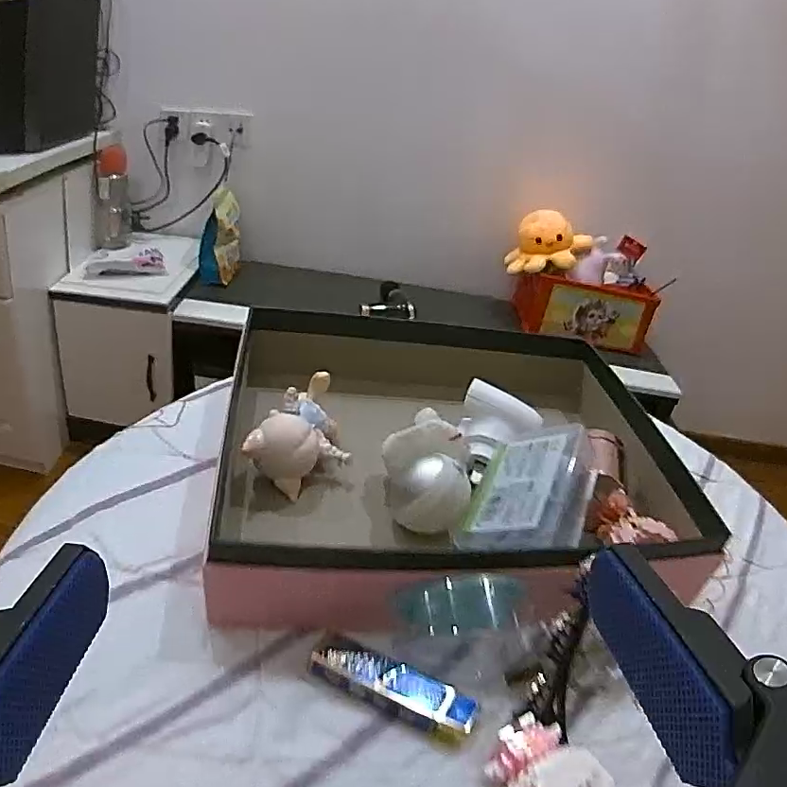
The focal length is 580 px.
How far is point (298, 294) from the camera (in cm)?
136.5
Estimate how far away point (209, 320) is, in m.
1.215
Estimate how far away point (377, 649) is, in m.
0.260
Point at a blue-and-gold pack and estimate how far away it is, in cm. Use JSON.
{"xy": [393, 690], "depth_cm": 22.9}
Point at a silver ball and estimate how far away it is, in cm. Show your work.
Location: (433, 494)
Endpoints: (396, 522), (464, 473)
Span in the image = sqrt((464 - 396)^2 + (522 - 473)^2) = 84 px
Real span ≈ 4.6 cm
Depth = focal length * real span / span in the image = 580 * 4.6 / 84 = 31.8 cm
